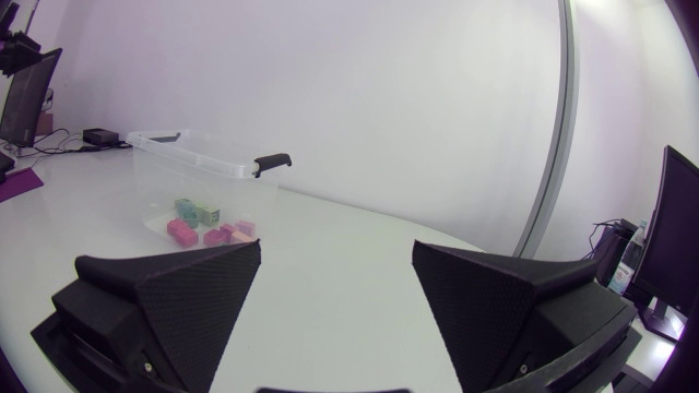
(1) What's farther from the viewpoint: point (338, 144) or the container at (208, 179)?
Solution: point (338, 144)
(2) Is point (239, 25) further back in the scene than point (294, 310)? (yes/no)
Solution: yes
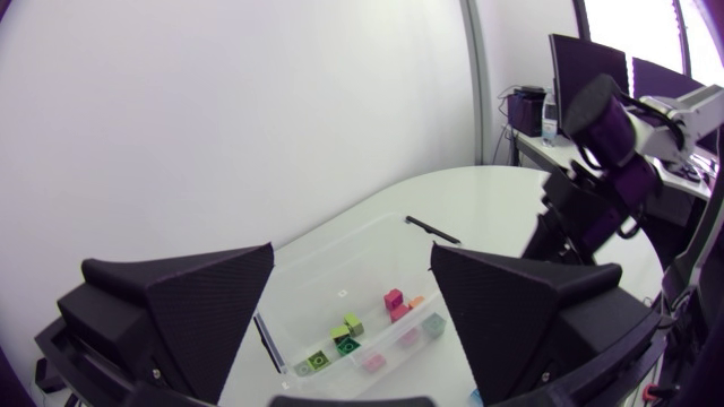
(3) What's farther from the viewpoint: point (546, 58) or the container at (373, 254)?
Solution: point (546, 58)
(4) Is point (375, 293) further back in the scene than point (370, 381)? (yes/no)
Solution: yes
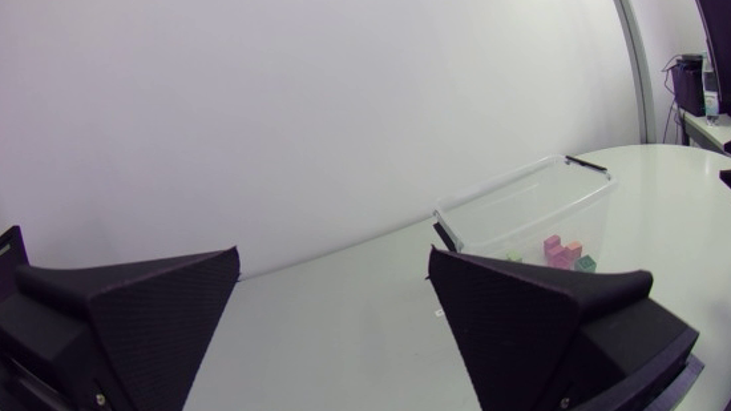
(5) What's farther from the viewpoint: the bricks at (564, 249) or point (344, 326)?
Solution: point (344, 326)
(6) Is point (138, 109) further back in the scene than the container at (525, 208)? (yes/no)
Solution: yes
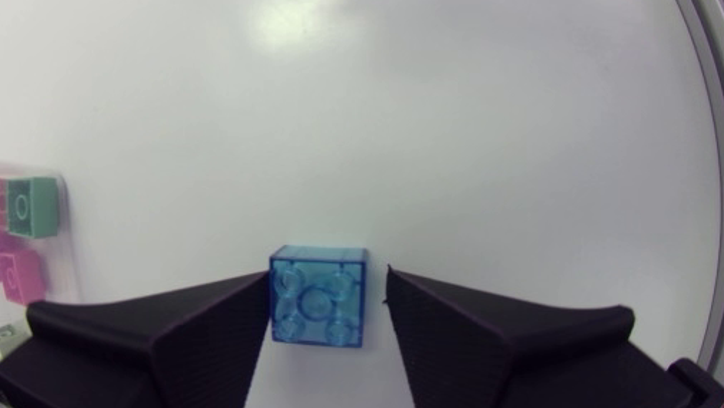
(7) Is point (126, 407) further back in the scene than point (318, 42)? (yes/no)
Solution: no
